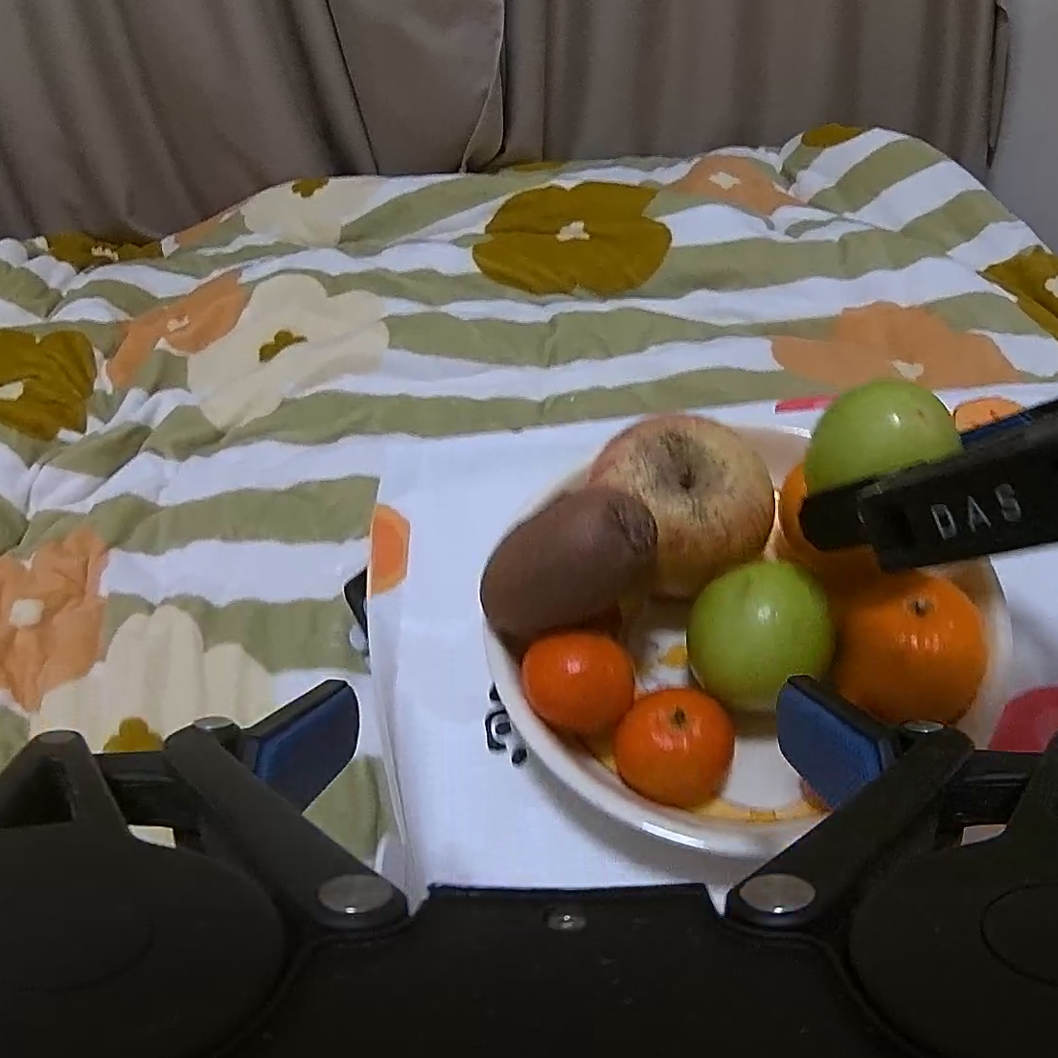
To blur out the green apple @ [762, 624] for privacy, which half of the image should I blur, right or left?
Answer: Right
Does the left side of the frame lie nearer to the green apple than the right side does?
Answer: No
